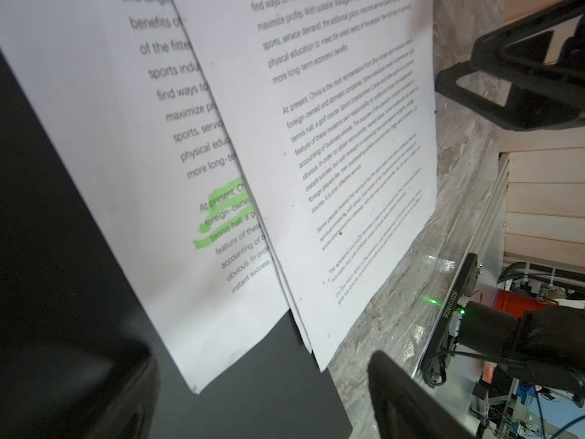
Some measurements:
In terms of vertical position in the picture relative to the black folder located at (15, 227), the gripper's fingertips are further down.
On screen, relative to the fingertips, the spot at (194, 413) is lower.
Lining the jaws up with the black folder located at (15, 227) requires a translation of 6.7 cm left and 5.7 cm up.
